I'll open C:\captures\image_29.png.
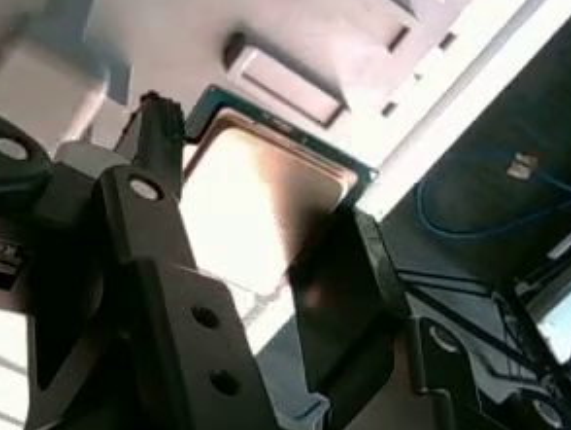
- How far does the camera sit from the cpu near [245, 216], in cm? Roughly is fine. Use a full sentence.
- The distance from the camera to the cpu near [245, 216] is 15 centimeters.
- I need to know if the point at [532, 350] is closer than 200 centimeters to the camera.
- Yes
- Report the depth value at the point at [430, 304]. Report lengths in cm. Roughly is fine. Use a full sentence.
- In camera coordinates, the point at [430, 304] has a depth of 134 centimeters.
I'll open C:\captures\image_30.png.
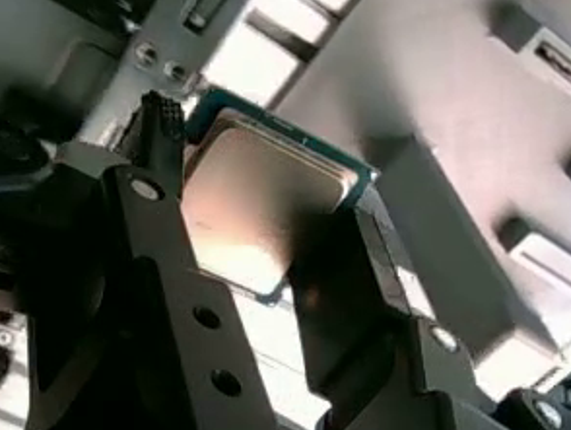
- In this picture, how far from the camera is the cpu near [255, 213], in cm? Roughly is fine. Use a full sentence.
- Relative to the camera, the cpu near [255, 213] sits at a depth of 15 centimeters.
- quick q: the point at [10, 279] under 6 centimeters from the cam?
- No
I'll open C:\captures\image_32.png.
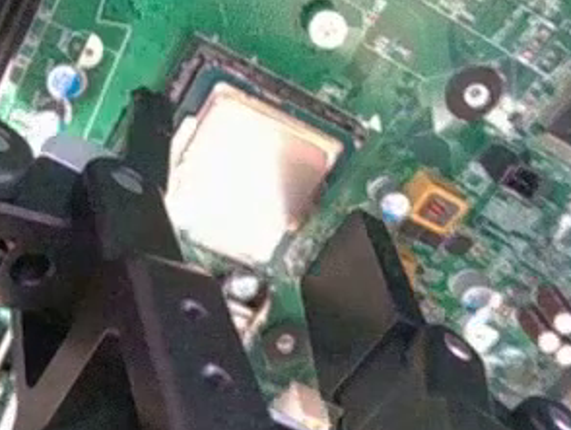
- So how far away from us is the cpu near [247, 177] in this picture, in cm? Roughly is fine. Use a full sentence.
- The estimated depth of the cpu near [247, 177] from the camera is 16 centimeters.
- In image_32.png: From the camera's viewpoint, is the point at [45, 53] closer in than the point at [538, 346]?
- Yes
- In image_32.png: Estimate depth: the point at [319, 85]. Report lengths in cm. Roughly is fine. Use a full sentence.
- As far as I can tell, the point at [319, 85] is 16 centimeters from the camera.
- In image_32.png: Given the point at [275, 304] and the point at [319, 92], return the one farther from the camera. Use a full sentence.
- Comparing how far the point at [275, 304] and the point at [319, 92] are from the camera, the farther is the point at [275, 304].
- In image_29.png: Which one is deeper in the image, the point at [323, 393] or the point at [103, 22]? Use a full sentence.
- Depth comparison of the point at [103, 22] and the point at [323, 393]: the farther is the point at [103, 22].
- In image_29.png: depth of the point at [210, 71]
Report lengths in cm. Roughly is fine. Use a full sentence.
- The camera is separated from the point at [210, 71] by 34 centimeters.
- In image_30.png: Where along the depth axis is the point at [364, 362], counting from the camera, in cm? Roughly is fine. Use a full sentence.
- The point at [364, 362] lies at roughly 13 centimeters from the camera.
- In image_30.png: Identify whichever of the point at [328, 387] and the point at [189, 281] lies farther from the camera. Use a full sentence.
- Of the point at [328, 387] and the point at [189, 281], the more distant from the viewpoint is the point at [328, 387].
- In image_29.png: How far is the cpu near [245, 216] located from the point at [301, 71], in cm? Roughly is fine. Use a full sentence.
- Measured point to point, the cpu near [245, 216] and the point at [301, 71] are 20 centimeters apart.
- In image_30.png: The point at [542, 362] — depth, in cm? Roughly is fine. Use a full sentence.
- The range from the camera to the point at [542, 362] is 27 centimeters.
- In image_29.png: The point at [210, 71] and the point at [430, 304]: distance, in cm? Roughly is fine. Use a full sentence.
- The real-world distance between the point at [210, 71] and the point at [430, 304] is approximately 106 centimeters.
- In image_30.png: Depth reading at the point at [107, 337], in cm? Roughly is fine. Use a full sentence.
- From where the picture was taken, the point at [107, 337] is about 9 centimeters away.
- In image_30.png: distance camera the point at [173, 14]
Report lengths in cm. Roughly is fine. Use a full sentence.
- Seen from the camera, the point at [173, 14] lies at a depth of 16 centimeters.
